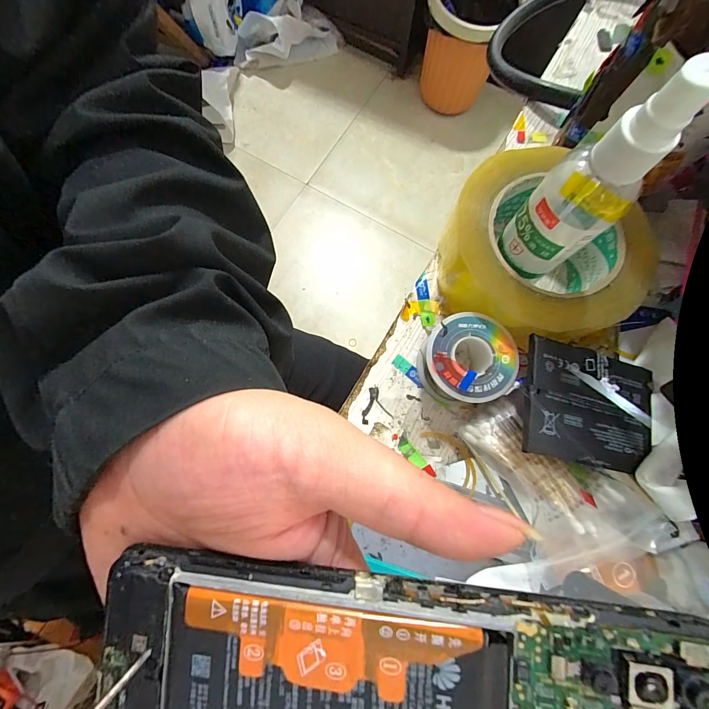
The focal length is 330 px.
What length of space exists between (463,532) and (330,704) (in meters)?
0.056

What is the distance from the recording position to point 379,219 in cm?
111.9

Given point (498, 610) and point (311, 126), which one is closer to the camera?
point (498, 610)

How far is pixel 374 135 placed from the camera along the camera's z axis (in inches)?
47.03

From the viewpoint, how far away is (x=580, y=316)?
0.618 feet

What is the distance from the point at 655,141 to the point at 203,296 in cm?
17.5

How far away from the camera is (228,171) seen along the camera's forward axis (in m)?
0.177

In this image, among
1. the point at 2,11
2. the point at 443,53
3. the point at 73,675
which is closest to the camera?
the point at 2,11

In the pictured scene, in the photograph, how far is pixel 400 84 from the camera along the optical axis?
129.9cm

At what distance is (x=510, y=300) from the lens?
0.624 ft

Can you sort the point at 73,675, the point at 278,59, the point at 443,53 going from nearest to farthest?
the point at 73,675
the point at 443,53
the point at 278,59

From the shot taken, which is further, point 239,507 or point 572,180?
point 572,180

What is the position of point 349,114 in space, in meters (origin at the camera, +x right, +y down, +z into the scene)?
(-0.020, -0.886, 1.220)

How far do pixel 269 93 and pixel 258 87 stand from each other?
39 millimetres

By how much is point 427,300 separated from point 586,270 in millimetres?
109

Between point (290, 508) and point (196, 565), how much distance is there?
0.036 meters

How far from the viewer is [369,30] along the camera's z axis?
1.201 meters

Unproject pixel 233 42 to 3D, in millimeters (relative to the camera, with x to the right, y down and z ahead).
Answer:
(-413, -1069, 1133)

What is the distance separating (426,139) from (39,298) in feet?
4.614

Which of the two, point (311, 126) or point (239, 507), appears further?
point (311, 126)

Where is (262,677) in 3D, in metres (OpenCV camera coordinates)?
(-0.024, 0.085, 0.087)

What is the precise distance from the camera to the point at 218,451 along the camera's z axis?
0.274ft

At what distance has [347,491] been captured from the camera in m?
0.085
